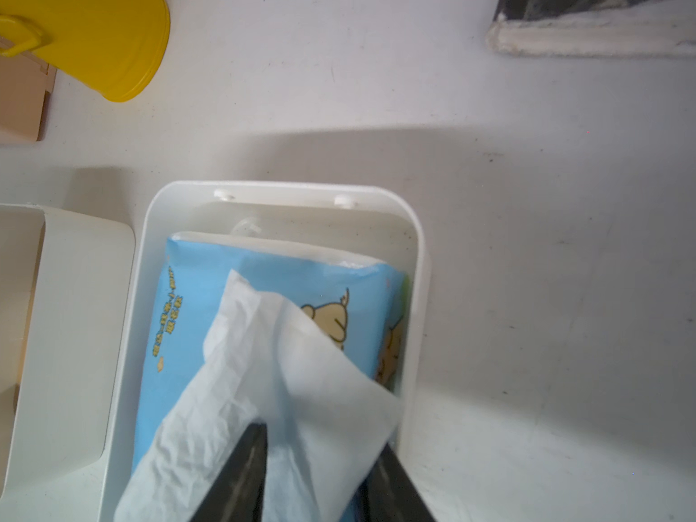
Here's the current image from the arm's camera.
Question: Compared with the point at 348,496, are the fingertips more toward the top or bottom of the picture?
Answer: Top

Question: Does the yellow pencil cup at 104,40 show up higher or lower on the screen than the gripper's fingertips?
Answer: Higher

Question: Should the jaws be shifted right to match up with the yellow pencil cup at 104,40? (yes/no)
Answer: No

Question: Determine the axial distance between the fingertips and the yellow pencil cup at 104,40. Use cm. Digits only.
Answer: 18.6

